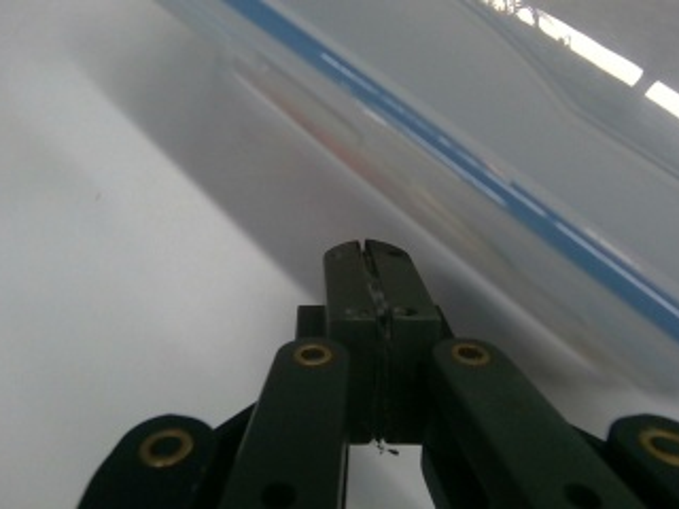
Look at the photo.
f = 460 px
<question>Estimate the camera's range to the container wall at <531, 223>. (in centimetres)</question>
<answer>14.1cm</answer>
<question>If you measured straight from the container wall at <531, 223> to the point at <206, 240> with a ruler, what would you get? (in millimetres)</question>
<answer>98mm</answer>
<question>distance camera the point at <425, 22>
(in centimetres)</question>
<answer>17.8cm</answer>
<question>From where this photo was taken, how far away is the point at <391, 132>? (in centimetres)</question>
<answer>15.7cm</answer>
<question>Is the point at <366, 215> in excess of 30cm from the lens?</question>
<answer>nope</answer>
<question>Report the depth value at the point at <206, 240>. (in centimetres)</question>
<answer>13.9cm</answer>
